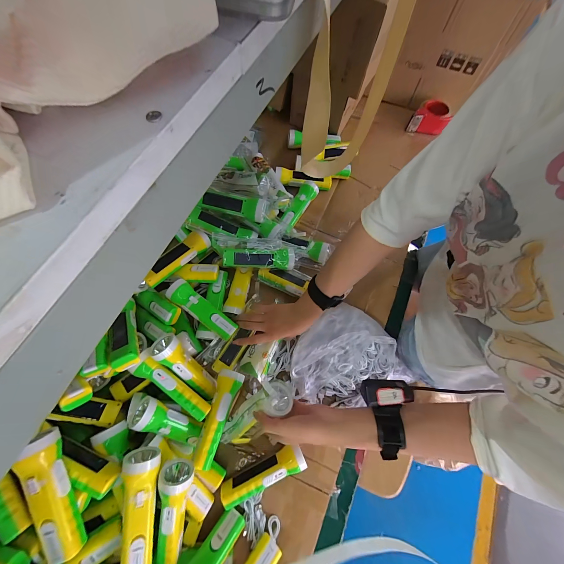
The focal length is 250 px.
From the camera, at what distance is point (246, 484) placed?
45.7 centimetres

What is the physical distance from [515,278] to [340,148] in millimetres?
686

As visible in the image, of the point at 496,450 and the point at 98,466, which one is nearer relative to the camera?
the point at 496,450

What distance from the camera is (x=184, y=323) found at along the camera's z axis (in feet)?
1.885

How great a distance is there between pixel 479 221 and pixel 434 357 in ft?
1.081

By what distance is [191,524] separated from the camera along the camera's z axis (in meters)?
0.438

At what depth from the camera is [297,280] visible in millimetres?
603

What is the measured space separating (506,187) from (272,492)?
24.46 inches

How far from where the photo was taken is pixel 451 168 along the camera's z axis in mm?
244

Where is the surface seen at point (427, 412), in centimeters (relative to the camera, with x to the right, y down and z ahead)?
(20.8, 18.7, 35.1)

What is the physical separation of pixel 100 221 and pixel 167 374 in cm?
42.7

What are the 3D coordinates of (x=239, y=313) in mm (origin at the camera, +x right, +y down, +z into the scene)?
(-98, 73, 566)

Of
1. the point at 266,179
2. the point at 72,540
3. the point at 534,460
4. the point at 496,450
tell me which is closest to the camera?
the point at 534,460

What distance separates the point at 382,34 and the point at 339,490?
927mm

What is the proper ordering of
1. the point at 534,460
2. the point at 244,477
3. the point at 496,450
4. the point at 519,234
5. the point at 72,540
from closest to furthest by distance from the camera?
the point at 519,234
the point at 534,460
the point at 496,450
the point at 72,540
the point at 244,477

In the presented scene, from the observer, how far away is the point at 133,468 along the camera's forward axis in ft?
1.206

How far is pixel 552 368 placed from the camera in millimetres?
215

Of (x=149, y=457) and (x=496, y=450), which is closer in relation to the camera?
(x=496, y=450)

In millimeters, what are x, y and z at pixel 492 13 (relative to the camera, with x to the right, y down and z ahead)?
(566, -721, 660)

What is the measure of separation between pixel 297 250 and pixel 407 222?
33.0cm

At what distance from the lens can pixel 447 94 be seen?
0.788 meters

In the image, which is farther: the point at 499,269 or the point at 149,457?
the point at 149,457

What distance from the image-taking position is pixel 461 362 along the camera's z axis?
0.422 m
